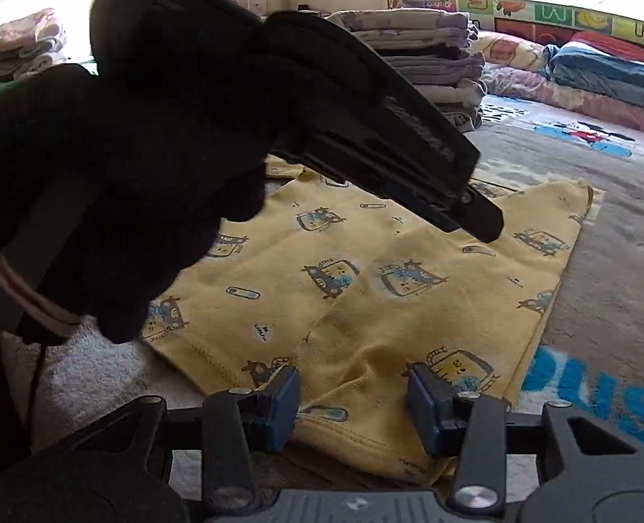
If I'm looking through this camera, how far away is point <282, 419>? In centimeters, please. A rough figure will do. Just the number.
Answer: 10
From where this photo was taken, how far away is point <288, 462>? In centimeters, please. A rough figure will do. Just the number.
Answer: 13
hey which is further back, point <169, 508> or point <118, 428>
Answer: point <118, 428>
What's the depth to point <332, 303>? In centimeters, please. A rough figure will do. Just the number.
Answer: 21
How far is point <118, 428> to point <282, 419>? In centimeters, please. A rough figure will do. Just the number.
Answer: 4
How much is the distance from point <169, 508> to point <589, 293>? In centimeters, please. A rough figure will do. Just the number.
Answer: 24
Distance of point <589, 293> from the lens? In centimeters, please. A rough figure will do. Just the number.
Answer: 21
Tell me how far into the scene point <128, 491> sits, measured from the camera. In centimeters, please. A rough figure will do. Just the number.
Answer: 5
